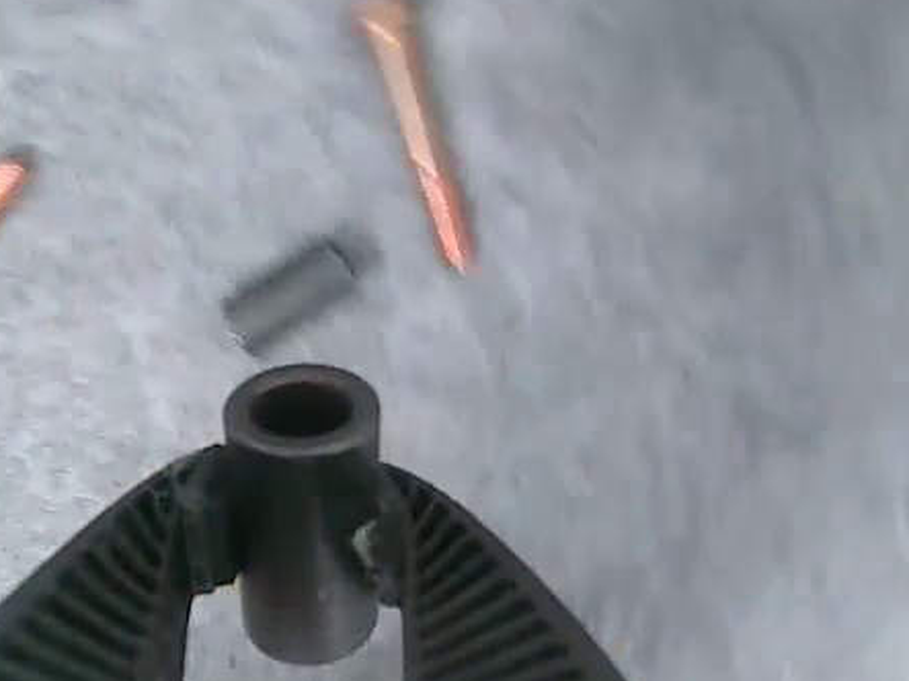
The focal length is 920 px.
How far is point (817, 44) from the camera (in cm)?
24.1
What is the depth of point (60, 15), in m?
0.238
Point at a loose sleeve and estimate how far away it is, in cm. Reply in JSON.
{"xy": [290, 292], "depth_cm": 23.9}
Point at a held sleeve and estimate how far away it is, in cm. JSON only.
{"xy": [304, 589], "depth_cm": 11.8}
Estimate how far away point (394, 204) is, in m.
0.248
